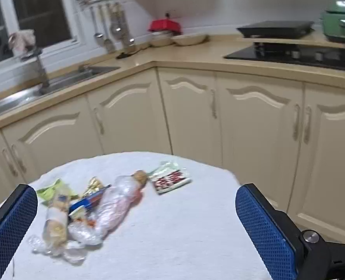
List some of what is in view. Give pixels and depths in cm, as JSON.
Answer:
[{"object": "green wrapper", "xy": [50, 191], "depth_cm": 45.0}, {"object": "round worktop", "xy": [178, 268], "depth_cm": 30.5}, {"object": "red-and-white packet", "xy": [171, 178], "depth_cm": 47.0}]

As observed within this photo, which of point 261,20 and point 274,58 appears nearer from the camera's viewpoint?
point 274,58

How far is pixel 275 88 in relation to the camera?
2.684ft

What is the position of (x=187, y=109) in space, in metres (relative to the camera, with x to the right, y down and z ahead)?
(0.077, -0.160, 1.245)

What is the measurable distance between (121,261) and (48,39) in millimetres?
1579

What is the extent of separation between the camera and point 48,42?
1.39 meters

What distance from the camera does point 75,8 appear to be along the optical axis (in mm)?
1398

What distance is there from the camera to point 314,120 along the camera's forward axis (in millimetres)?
754

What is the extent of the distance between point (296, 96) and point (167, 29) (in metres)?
1.20

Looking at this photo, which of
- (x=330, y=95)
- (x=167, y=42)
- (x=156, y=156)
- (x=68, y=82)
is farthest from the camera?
(x=167, y=42)

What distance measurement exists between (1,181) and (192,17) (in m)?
1.60

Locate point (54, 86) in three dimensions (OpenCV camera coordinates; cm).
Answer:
(-62.3, -28.1, 114.4)

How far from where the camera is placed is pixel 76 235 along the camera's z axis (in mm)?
363

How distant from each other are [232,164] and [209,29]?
949 mm

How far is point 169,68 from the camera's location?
3.907ft

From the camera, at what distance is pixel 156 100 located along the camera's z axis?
1.32 metres

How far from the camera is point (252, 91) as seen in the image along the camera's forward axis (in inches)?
35.60

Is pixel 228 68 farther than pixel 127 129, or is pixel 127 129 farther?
pixel 127 129
